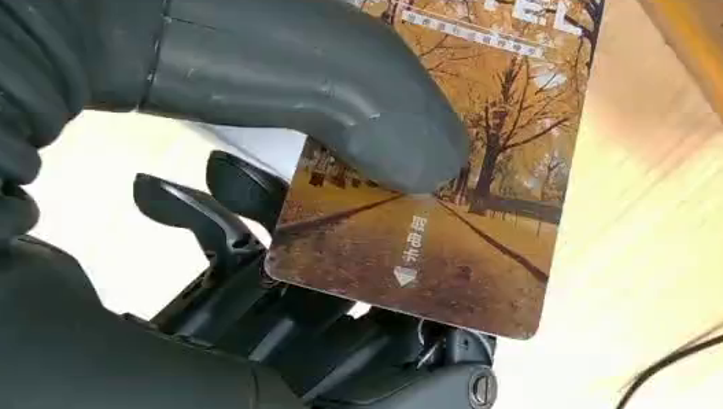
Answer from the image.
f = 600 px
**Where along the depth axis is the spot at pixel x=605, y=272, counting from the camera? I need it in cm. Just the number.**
27.2

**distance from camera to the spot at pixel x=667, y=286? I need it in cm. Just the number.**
28.4

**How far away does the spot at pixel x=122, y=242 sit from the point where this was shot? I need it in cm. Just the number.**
24.1

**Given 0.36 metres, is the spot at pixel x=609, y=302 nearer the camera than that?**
Yes.

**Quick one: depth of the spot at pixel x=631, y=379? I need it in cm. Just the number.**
32.2

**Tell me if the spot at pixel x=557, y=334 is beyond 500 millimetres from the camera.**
No.

